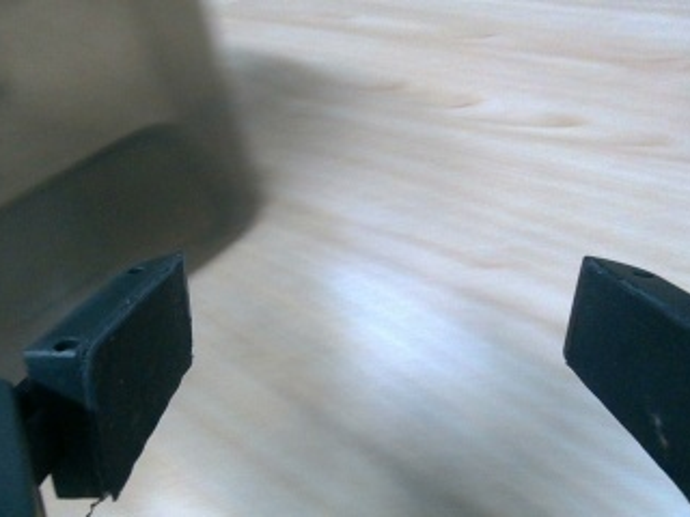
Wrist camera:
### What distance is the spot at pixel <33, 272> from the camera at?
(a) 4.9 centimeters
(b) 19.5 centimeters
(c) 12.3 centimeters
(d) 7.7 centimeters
(b)

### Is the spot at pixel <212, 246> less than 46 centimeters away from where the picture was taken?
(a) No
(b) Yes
(b)

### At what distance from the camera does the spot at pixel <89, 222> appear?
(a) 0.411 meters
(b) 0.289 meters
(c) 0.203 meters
(c)

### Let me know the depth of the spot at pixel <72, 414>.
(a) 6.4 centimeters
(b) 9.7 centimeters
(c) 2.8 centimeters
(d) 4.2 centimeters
(a)

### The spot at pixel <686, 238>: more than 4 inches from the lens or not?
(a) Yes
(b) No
(a)

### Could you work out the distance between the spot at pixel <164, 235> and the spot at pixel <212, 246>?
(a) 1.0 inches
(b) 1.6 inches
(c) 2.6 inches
(a)

